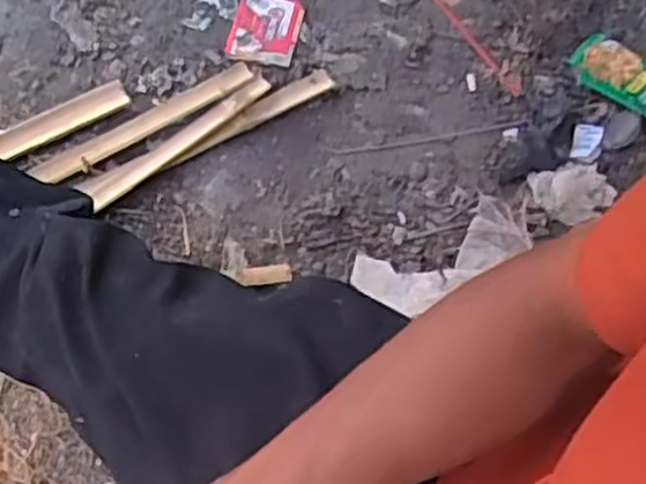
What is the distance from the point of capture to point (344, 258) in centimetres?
85.7

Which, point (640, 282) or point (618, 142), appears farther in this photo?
point (618, 142)

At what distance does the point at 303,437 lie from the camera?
37.9 centimetres

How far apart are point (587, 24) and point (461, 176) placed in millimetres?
267

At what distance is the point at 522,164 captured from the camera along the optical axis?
0.925m

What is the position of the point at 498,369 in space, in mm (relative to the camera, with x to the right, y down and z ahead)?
(78, 58, 392)

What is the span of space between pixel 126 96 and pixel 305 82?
198mm

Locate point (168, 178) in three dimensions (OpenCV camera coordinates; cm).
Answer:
(-16.5, -6.7, 86.1)

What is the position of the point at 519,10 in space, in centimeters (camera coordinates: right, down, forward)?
(22.4, -27.0, 100.7)

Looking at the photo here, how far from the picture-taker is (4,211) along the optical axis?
2.273ft

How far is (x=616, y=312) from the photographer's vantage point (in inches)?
13.66

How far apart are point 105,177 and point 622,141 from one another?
565mm

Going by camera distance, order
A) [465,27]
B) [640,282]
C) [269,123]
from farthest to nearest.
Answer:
[465,27]
[269,123]
[640,282]

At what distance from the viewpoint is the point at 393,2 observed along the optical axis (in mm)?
1002

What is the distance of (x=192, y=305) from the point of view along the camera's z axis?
0.548 metres

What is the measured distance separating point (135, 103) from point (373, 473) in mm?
617

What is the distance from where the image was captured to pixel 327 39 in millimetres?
960

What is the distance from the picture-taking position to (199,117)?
2.899 ft

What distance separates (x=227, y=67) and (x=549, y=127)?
13.93 inches

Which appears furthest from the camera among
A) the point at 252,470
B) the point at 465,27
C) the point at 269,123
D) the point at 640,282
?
the point at 465,27

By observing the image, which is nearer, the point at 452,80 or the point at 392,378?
the point at 392,378

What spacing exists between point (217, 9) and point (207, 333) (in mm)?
556

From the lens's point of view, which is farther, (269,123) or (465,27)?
(465,27)
